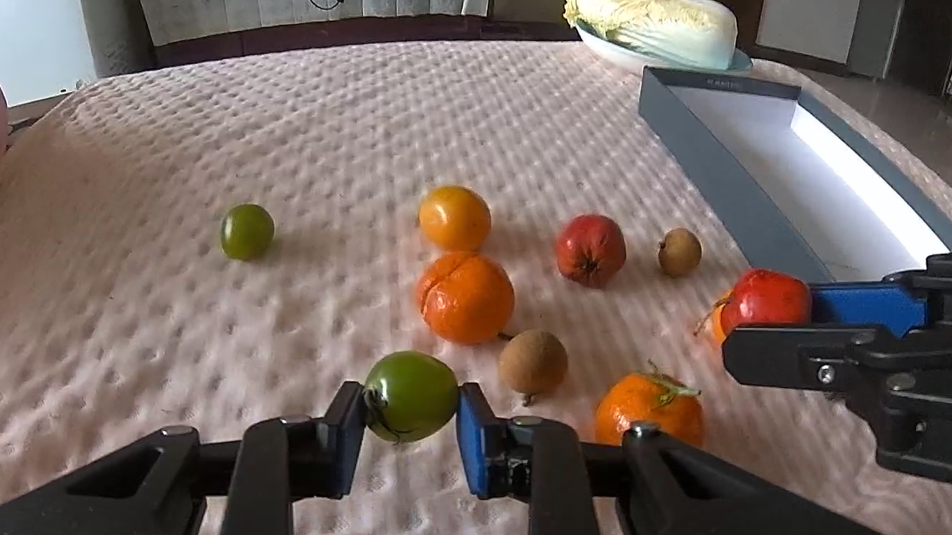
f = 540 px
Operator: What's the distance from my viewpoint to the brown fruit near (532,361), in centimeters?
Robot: 19.3cm
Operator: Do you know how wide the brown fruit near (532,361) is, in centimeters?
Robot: 2.7cm
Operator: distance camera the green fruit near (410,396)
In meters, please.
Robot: 0.146m
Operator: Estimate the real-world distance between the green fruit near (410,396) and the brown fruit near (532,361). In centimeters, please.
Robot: 6.5cm
